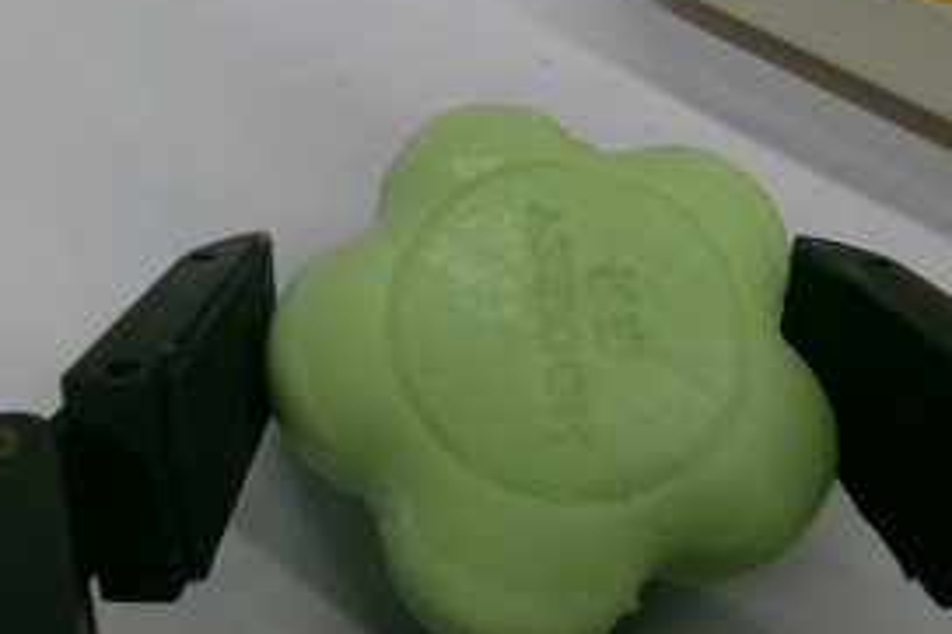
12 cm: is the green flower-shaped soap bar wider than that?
No.
